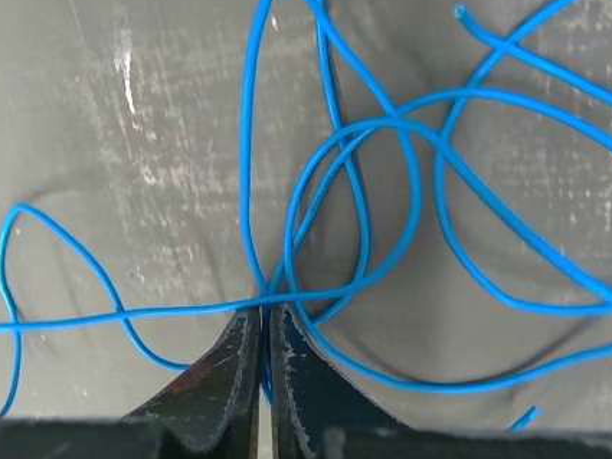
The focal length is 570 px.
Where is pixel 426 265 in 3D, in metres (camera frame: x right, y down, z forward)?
(0.029, 0.009, 0.136)

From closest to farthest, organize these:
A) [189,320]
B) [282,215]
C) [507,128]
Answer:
[507,128] < [282,215] < [189,320]

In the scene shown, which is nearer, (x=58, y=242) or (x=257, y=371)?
(x=257, y=371)

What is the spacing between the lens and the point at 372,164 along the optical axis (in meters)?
0.129

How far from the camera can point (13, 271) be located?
0.564 ft

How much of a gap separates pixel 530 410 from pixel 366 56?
97mm

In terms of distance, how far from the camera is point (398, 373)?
5.92 inches

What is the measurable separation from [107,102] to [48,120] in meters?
0.020

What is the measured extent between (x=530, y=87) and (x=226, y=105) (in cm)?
6.6

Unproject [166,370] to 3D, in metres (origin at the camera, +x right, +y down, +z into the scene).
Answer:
(-0.043, 0.044, 0.172)

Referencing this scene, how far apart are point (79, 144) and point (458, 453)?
0.138 m

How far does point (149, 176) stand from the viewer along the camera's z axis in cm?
14.5

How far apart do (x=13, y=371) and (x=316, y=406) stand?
0.153 meters

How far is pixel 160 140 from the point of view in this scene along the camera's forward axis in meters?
0.140

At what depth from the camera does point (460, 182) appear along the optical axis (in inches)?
4.95

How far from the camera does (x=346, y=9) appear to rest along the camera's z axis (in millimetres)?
117

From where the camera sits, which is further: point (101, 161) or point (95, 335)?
point (95, 335)

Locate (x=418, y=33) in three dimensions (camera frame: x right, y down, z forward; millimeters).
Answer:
(23, -40, 116)

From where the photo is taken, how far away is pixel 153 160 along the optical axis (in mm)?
143

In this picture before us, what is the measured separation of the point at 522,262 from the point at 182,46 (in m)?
0.092

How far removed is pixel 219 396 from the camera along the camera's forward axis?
85 millimetres

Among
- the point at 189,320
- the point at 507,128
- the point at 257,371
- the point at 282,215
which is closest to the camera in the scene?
the point at 257,371

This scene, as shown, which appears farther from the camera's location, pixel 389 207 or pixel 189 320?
pixel 189 320
